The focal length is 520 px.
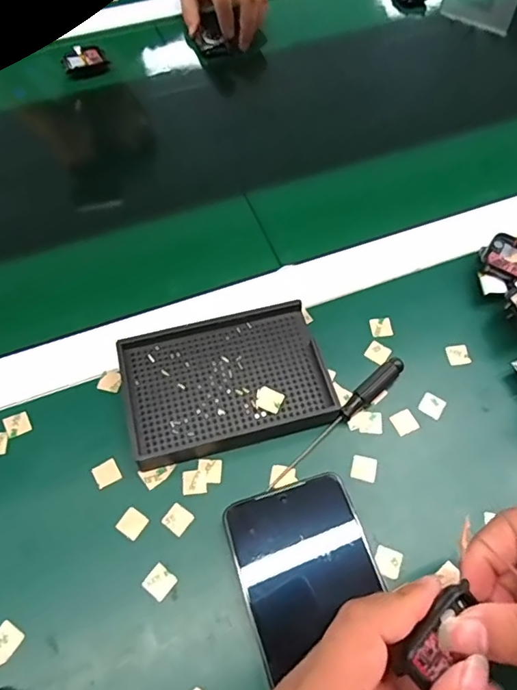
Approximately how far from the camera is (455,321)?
0.399 m

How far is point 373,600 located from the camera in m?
0.220

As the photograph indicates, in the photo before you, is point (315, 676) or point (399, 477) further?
point (399, 477)

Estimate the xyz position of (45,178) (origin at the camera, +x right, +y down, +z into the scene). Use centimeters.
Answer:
(-40.8, -31.9, 100.6)

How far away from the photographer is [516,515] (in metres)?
0.240

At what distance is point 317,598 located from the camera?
0.971 feet

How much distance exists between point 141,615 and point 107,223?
849 millimetres

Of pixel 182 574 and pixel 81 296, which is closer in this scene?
pixel 182 574

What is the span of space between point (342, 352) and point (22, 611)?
0.868 ft

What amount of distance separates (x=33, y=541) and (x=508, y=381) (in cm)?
33.8

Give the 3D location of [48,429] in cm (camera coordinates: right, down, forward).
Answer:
(-14.5, 5.8, 36.1)

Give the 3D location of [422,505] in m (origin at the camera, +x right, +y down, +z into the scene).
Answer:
(0.105, 0.103, 0.337)

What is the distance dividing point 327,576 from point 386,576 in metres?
0.040

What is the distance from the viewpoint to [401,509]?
33.5cm

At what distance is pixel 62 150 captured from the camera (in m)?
1.001

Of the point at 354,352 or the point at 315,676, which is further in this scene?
the point at 354,352

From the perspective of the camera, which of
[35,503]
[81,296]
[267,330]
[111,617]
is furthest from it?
[81,296]

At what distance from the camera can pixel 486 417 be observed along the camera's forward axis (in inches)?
14.39

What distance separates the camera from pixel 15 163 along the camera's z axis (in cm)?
96.2

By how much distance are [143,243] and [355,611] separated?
0.381 m

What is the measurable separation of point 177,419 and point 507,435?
0.225 m

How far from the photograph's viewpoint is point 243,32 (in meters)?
0.588

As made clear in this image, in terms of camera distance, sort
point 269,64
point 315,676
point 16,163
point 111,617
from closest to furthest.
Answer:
point 315,676 < point 111,617 < point 269,64 < point 16,163
